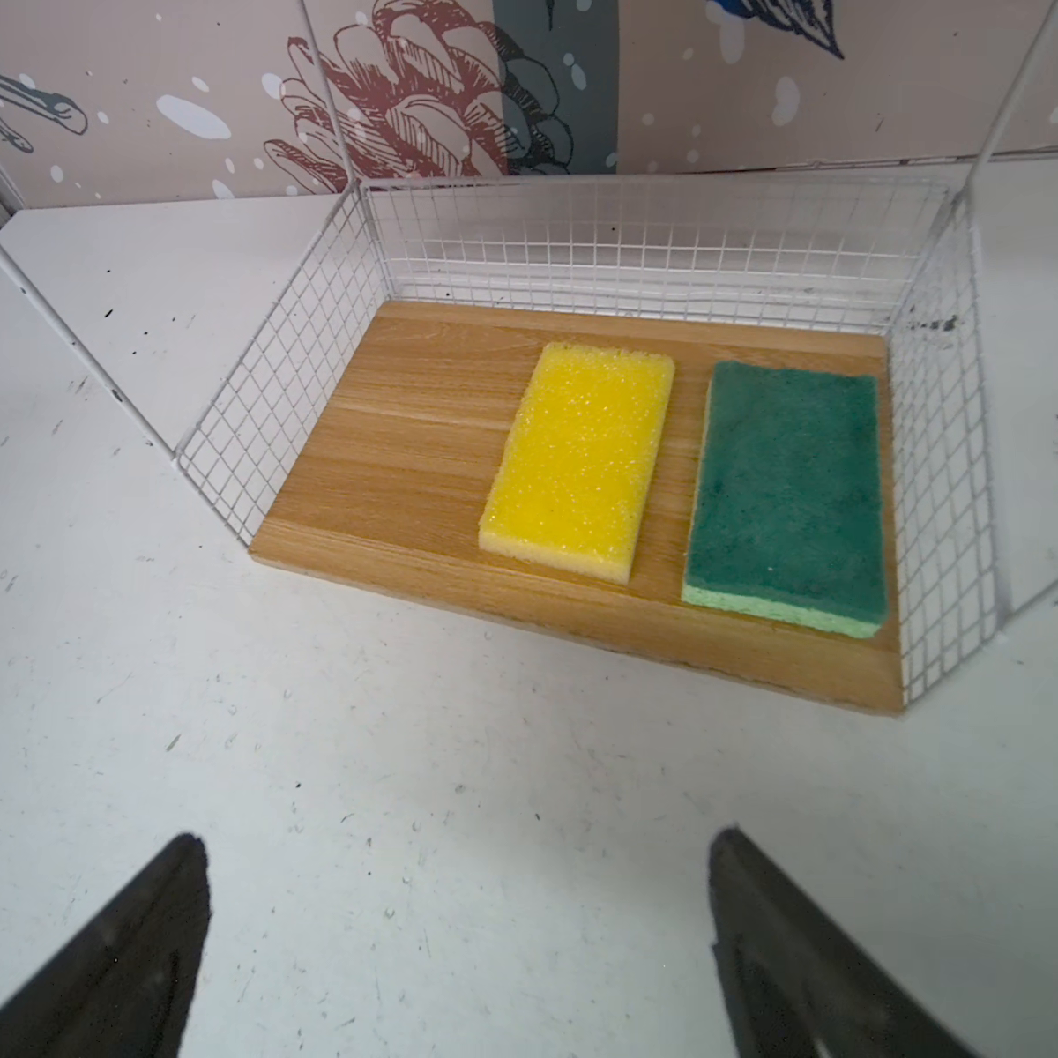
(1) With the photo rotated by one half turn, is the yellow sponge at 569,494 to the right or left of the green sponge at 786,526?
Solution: right
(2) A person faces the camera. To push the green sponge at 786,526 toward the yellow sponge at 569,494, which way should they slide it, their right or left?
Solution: right
